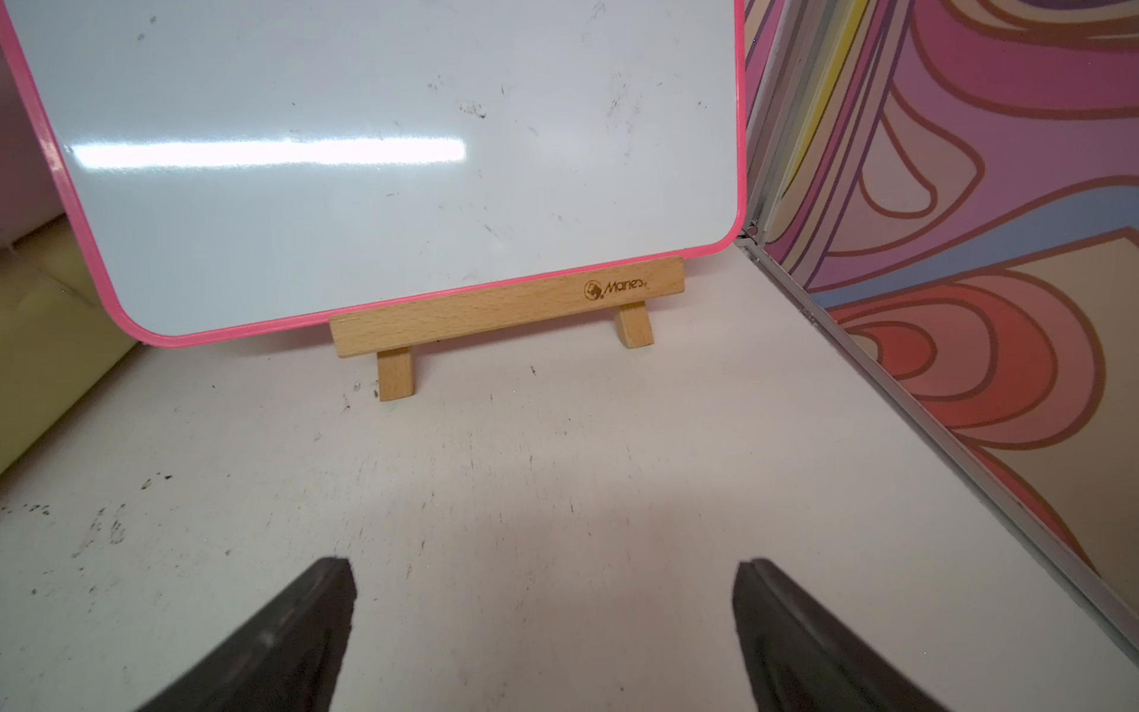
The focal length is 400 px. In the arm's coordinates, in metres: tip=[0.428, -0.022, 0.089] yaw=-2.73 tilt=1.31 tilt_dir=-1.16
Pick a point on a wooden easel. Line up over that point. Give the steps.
Wooden easel: at (385, 330)
Spot straight below the gripper: (548, 675)
Gap right in the image ≈ -0.084 m
Gap up in the image ≈ 0.123 m
Image right, in the arm's axes = (cos(yaw), sin(yaw)) = (cos(-2.73), sin(-2.73)) = (-0.916, -0.400)
Image up, in the arm's axes = (-sin(yaw), cos(yaw)) = (0.400, -0.916)
Move = gap right × image right + gap up × image up = -0.084 × (-0.916, -0.400) + 0.123 × (0.400, -0.916) = (0.126, -0.079) m
New position = tip + move = (0.428, -0.022) + (0.126, -0.079) = (0.554, -0.101) m
Distance to move = √(0.126² + (-0.079)²) = 0.149 m
Lined up before the move (within 0.02 m)? 0.149 ≥ 0.02, so no
